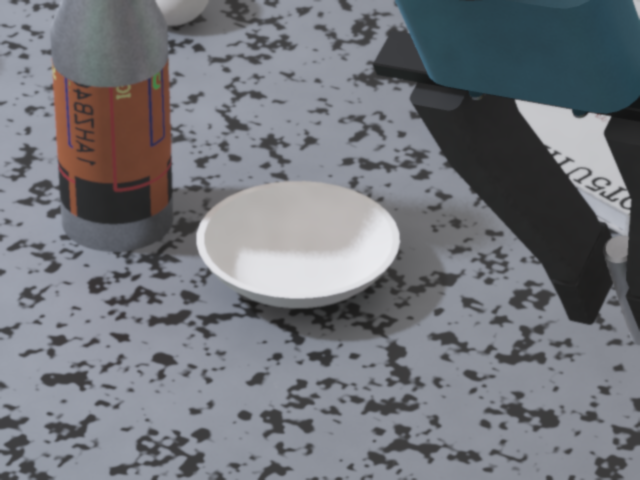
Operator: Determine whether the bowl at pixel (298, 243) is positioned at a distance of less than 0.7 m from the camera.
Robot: no
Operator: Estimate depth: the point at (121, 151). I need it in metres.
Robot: 1.160 m
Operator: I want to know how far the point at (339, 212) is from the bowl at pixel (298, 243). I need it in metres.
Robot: 0.023 m
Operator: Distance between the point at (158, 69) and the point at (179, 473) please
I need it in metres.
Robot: 0.186 m
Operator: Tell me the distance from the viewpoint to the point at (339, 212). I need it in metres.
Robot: 1.195 m
